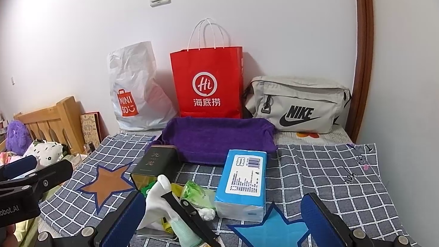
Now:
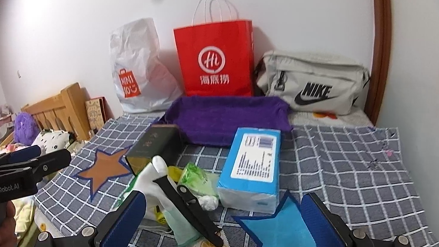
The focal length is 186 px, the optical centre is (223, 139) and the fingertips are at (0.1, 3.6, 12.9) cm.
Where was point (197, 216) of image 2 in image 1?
[198, 225]
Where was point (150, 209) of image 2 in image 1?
[158, 220]
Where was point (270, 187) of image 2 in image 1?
[258, 200]
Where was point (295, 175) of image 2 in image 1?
[279, 189]
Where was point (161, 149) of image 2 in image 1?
[163, 168]
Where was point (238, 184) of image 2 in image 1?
[231, 198]
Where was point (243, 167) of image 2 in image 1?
[235, 184]
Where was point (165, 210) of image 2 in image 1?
[172, 220]
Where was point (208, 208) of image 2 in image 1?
[207, 218]
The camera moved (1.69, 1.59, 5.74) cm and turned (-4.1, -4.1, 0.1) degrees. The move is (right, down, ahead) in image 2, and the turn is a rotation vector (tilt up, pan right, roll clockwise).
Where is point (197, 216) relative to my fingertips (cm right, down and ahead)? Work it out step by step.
In image 1: (198, 225)
Lens distortion: small
Corrected for the turn = (198, 225) rotated by (4.1, 4.1, -0.1) degrees = (212, 209)
Parallax in x = 212 - 197 = 15 px
Pixels from centre = 212 - 223 = -11 px
Depth = (focal length * move right - pixels from centre * move ahead) / parallax = (186 * 1.69 - (-11) * 5.74) / 15 = (314.34 - (-63.14)) / 15 = 377.48 / 15 = 25.2 cm
Right of the camera ~ -3.7 cm
Down from the camera ~ 11.1 cm
From the fingertips = (right, down, depth) - fingertips = (-3.7, 11.1, 25.2) - (0.1, 3.6, 12.9) = (-3.8, 7.5, 12.3) cm
Between the fingers? no
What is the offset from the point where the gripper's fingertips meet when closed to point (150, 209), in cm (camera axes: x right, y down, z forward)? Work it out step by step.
In image 1: (158, 220)
Lens distortion: noticeable, but triangulation still works here
Corrected for the turn = (158, 220) rotated by (4.1, 4.1, -0.1) degrees = (174, 203)
Parallax in x = 174 - 150 = 24 px
Pixels from centre = 174 - 223 = -49 px
Depth = (focal length * move right - pixels from centre * move ahead) / parallax = (186 * 1.69 - (-49) * 5.74) / 24 = (314.34 - (-281.26)) / 24 = 595.6 / 24 = 24.8 cm
Right of the camera ~ -10.8 cm
Down from the camera ~ 10.3 cm
From the fingertips = (right, down, depth) - fingertips = (-10.8, 10.3, 24.8) - (0.1, 3.6, 12.9) = (-10.9, 6.7, 11.9) cm
Between the fingers? no
